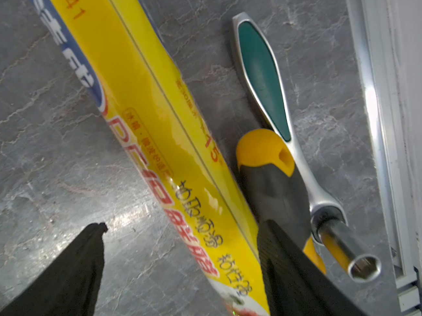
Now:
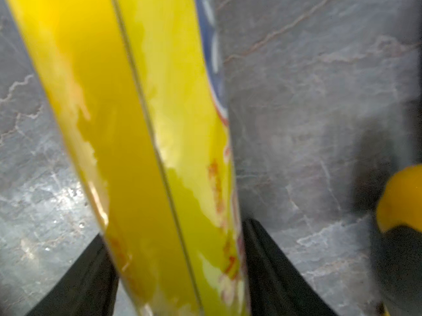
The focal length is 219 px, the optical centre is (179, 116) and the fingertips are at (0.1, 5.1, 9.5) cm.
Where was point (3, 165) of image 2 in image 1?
out of view
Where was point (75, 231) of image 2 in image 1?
[47, 228]
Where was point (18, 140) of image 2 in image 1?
[2, 161]
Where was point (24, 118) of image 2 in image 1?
[7, 144]
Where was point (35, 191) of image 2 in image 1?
[15, 199]
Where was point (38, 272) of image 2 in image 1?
[18, 274]
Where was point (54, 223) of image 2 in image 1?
[30, 224]
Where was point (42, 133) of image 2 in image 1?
[19, 153]
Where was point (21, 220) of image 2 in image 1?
[4, 227]
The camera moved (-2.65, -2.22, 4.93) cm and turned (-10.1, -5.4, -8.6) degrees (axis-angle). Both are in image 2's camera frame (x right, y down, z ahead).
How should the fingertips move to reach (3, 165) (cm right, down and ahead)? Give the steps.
Match in image 1: out of view, so can't triangulate
Estimated depth: about 8.9 cm
Right of the camera = (x - centre x) * depth / focal length = (3 - 179) * 8.9 / 219 = -7.2 cm
Down from the camera = (y - centre y) * depth / focal length = (165 - 116) * 8.9 / 219 = 2.0 cm
From the fingertips = (right, down, depth) - fingertips = (-7.2, 2.0, 8.9) - (0.1, 5.1, 9.5) = (-7.3, -3.1, -0.6) cm
Would the fingertips close on that exact spot? no
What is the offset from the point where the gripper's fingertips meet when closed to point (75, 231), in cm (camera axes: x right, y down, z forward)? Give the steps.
Match in image 1: (47, 228)
Lens distortion: small
Without the rotation = (47, 228) rotated by (10.1, 5.4, 8.6) degrees = (70, 162)
Disparity in y = 162 - 231 = -69 px
Pixels from centre = 162 - 116 = 46 px
Depth = (focal length * move down - pixels from centre * move ahead) / disparity = (219 * (-2.22) - 46 * 4.93) / (-69) = (-486.18 - 226.78) / (-69) = -712.96 / (-69) = 10.3 cm
Right of the camera: about -4.9 cm
Down from the camera: about 5.1 cm
From the fingertips = (right, down, depth) - fingertips = (-4.9, 5.1, 10.3) - (0.1, 5.1, 9.5) = (-5.0, 0.0, 0.8) cm
Would the fingertips close on that exact spot? maybe
